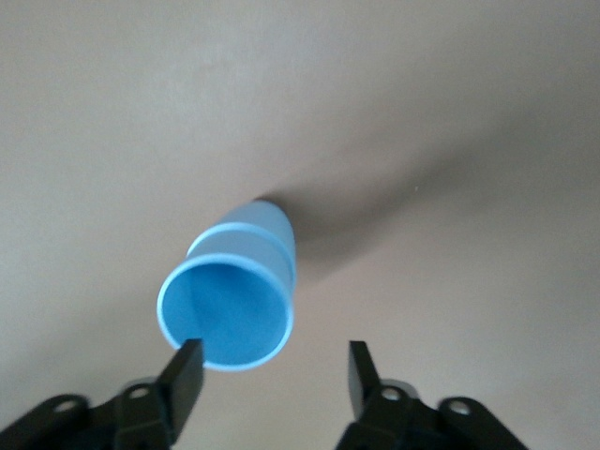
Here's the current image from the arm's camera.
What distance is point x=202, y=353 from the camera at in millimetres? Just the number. 154
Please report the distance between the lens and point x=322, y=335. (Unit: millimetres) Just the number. 395
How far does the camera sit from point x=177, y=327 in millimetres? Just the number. 206
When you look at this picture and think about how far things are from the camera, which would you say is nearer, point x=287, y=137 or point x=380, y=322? point x=287, y=137
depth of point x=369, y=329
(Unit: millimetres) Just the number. 387
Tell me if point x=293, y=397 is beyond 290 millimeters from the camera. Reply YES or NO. YES
